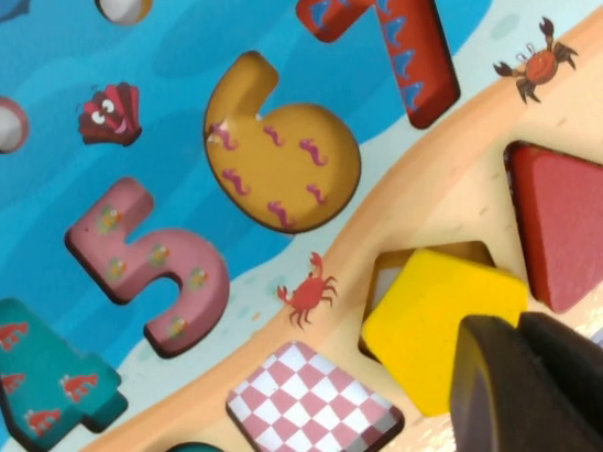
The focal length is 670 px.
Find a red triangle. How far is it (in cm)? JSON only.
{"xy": [555, 187], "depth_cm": 13.5}
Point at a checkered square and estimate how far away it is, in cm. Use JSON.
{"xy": [298, 405], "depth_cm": 15.1}
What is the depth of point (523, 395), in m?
0.09
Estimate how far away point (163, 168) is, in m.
0.14
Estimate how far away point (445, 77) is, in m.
0.14
